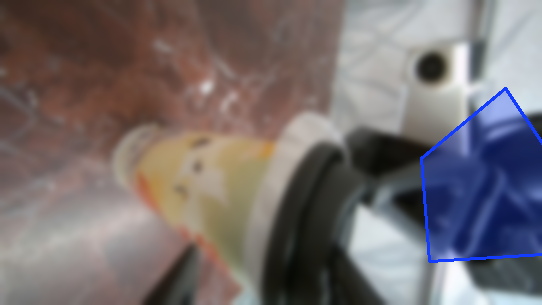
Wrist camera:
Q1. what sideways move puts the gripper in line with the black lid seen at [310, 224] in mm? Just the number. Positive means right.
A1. +19

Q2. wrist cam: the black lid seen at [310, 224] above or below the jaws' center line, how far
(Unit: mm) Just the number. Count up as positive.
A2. +25

